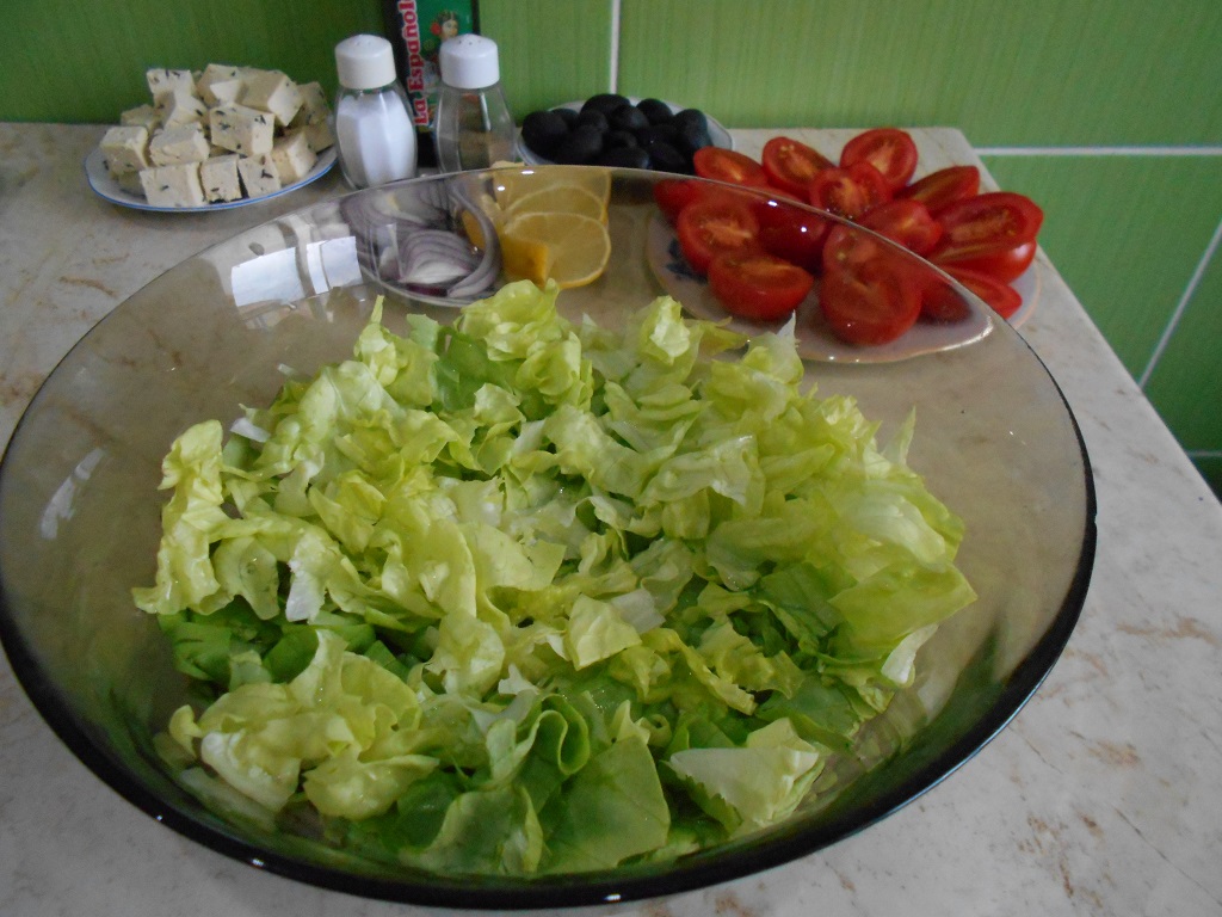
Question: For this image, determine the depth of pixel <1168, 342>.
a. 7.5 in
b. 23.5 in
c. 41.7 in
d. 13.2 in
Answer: c

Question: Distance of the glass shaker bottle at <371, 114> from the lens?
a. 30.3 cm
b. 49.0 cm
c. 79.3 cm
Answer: c

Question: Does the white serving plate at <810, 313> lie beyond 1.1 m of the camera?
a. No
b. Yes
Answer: a

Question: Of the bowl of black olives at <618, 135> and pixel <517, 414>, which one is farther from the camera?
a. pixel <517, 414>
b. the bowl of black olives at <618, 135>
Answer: b

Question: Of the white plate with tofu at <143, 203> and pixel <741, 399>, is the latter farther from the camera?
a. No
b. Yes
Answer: a

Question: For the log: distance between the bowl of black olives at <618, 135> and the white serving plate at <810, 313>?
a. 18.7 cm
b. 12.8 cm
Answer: a

